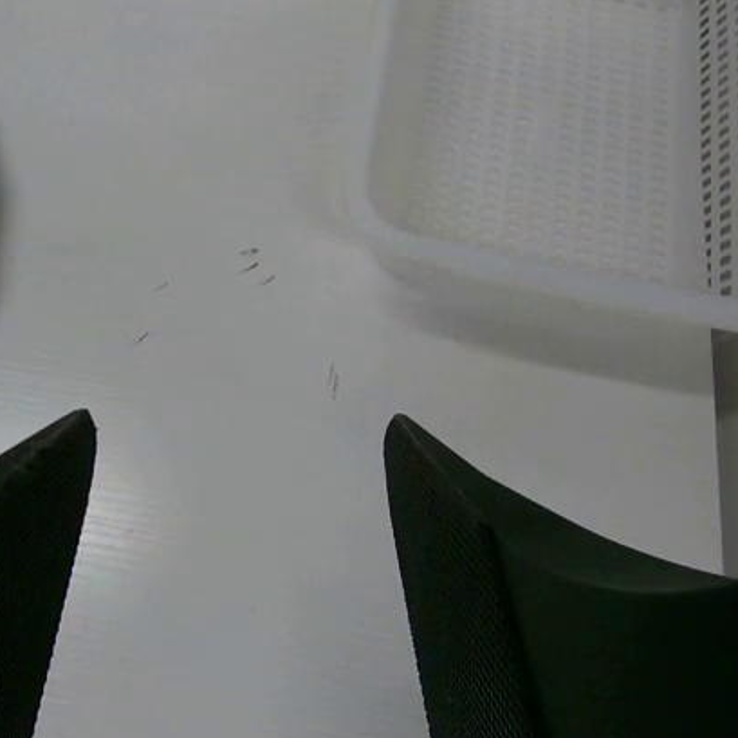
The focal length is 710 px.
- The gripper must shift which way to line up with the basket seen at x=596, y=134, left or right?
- right
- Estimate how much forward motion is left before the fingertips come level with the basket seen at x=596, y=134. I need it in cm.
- approx. 34.2 centimetres
